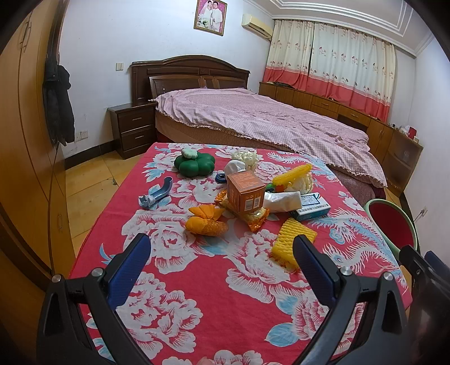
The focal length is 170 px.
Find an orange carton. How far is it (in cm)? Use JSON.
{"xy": [246, 189], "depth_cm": 24.2}
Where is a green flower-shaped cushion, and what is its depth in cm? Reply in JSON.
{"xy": [200, 166], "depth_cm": 37.2}
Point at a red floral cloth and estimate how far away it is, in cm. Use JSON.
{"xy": [216, 298], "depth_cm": 17.2}
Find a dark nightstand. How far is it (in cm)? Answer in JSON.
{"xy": [133, 123], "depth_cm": 142.6}
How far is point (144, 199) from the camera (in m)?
0.284
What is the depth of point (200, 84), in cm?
202.0
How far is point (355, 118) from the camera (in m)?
2.139
